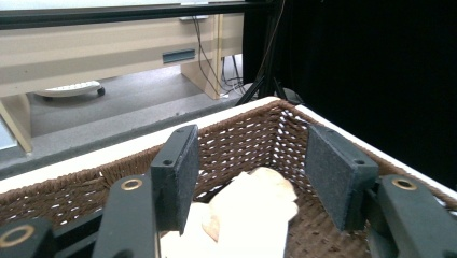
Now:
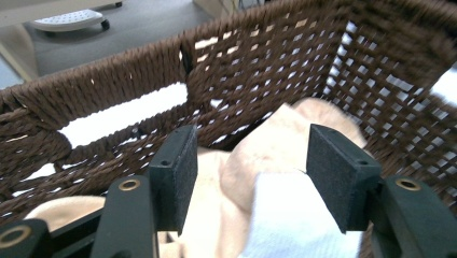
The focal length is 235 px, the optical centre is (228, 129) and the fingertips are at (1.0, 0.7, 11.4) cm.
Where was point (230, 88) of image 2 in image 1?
[208, 163]
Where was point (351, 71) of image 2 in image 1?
[285, 150]
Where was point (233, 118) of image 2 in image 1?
[210, 181]
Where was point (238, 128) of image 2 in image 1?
[214, 187]
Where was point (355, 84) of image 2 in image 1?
[288, 158]
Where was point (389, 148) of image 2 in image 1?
[312, 201]
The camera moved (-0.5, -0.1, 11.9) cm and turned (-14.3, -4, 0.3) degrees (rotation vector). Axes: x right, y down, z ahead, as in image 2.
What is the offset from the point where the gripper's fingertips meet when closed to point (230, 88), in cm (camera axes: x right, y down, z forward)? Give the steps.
In image 1: (208, 163)
Lens distortion: small
With the camera's turn undone = (208, 163) rotated by (14.3, 4, -0.3) degrees = (225, 104)
Parallax in y = 104 − 88 = 16 px
Pixels from centre = 104 − 129 = -25 px
Depth = (focal length × move down − pixels from centre × move ahead) / parallax = (235 × (-0.1) − (-25) × 11.9) / 16 = (-23.5 − (-297.5)) / 16 = 274 / 16 = 17.1 cm
Right of the camera = (x − centre x) × depth / focal length = (230 − 228) × 17.1 / 235 = 0.1 cm
Down from the camera = (y − centre y) × depth / focal length = (88 − 129) × 17.1 / 235 = -3.0 cm
Offset = (right, down, depth) − fingertips = (0.1, -3.0, 17.1) − (1.0, 0.7, 11.4) = (-0.9, -3.7, 5.7) cm
Between the fingers? no
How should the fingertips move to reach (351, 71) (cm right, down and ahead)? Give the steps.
In image 1: (285, 150)
Lens distortion: small
With the camera's turn undone = (285, 150) rotated by (14.3, 4, -0.3) degrees = (303, 90)
Parallax in x = 303 − 351 = -48 px
Pixels from centre = 303 − 228 = 75 px
Depth = (focal length × move right − pixels from centre × move ahead) / parallax = (235 × (-0.5) − 75 × 11.9) / (-48) = (-117.5 − 892.5) / (-48) = -1010 / (-48) = 21.0 cm
Right of the camera = (x − centre x) × depth / focal length = (351 − 228) × 21.0 / 235 = 11.0 cm
Down from the camera = (y − centre y) × depth / focal length = (71 − 129) × 21.0 / 235 = -5.2 cm
Offset = (right, down, depth) − fingertips = (11.0, -5.2, 21.0) − (1.0, 0.7, 11.4) = (10.0, -5.9, 9.6) cm
Between the fingers? no
